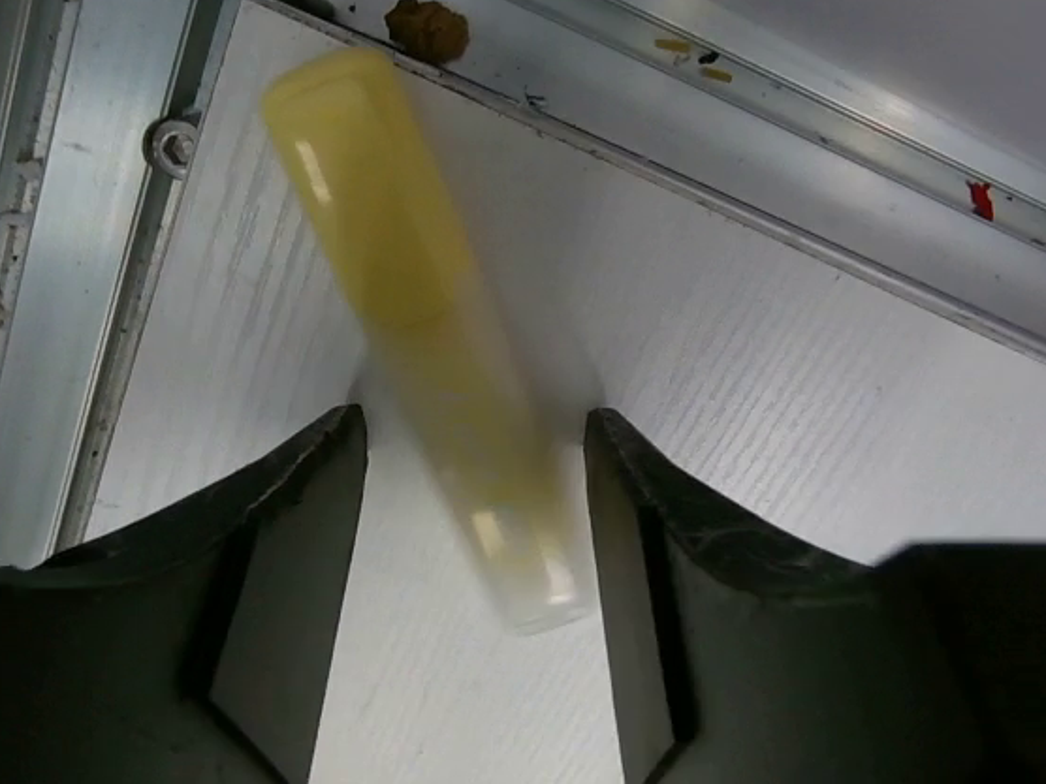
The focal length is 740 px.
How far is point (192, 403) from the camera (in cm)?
15.2
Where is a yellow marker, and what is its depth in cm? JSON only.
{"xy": [356, 158], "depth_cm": 13.3}
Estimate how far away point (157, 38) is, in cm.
14.0
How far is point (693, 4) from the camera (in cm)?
14.5
